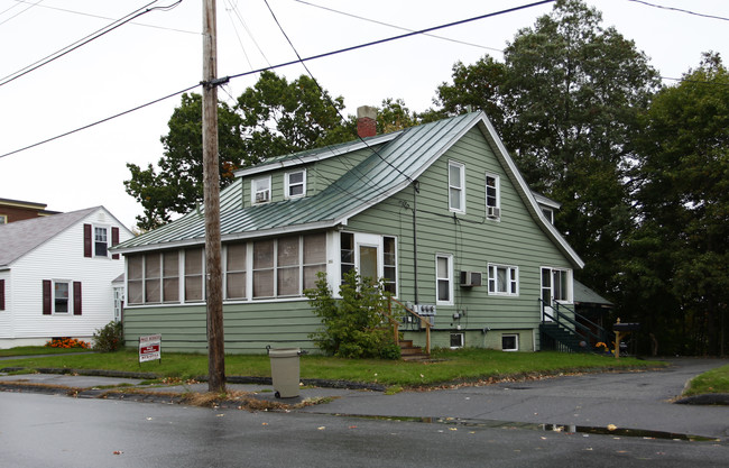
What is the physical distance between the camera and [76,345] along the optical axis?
35.1 metres

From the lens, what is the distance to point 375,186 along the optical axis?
22.0 metres

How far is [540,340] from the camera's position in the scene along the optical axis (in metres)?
28.1

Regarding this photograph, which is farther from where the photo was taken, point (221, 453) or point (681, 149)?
point (681, 149)

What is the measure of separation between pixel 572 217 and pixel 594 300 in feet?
21.0

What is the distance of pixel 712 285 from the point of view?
30.6 metres

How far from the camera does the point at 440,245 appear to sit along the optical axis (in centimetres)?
2350

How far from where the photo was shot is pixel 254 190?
82.5 ft

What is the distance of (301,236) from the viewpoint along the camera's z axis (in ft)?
68.0

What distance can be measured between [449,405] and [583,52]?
31383mm

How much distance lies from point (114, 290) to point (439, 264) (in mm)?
22299

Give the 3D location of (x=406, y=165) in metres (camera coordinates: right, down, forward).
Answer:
(1.36, -2.21, 23.09)

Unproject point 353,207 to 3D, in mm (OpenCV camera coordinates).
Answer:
(-298, -754, 20047)

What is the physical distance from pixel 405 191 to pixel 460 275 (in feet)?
12.2

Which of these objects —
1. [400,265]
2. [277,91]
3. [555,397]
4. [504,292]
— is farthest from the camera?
[277,91]

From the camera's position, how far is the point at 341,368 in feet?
53.3

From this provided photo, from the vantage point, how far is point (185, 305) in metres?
23.9

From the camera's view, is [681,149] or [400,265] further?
[681,149]

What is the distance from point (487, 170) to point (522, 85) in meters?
15.9

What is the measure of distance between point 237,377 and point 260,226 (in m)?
6.09

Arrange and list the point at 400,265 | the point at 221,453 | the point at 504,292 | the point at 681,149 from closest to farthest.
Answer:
the point at 221,453
the point at 400,265
the point at 504,292
the point at 681,149

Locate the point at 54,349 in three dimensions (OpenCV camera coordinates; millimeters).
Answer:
(-14001, 5216, 32312)

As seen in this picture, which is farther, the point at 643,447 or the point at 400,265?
the point at 400,265
